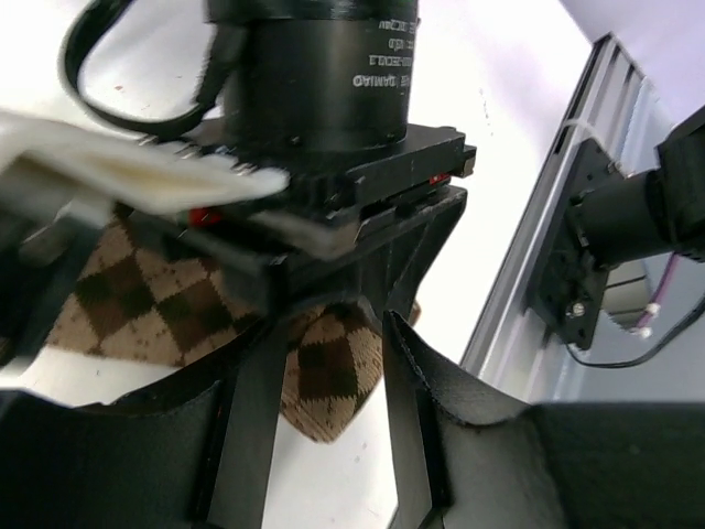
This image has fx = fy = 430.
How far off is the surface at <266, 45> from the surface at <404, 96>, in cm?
~3.9 cm
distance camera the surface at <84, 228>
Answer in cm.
~7.8 cm
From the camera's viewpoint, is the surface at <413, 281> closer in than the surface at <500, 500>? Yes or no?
no
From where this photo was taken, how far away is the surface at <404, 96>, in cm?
~11.9 cm
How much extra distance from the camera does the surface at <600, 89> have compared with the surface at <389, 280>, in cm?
~28.7 cm
